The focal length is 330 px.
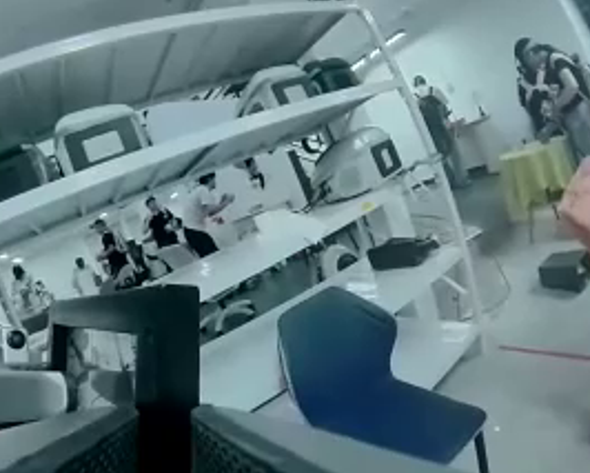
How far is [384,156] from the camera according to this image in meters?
1.463

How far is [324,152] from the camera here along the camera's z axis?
5.055 feet

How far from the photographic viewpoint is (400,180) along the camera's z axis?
1.415m

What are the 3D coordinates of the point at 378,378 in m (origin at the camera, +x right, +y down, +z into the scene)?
(0.290, 0.454, 1.108)

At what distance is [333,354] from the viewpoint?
104.4 cm

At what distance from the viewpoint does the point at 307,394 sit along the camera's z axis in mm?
970

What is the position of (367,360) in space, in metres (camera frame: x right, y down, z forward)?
(0.244, 0.390, 1.094)

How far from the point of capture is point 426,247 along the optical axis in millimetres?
1585

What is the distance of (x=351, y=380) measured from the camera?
105.8cm

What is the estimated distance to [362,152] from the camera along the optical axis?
141.0 centimetres

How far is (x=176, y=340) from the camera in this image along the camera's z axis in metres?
0.118
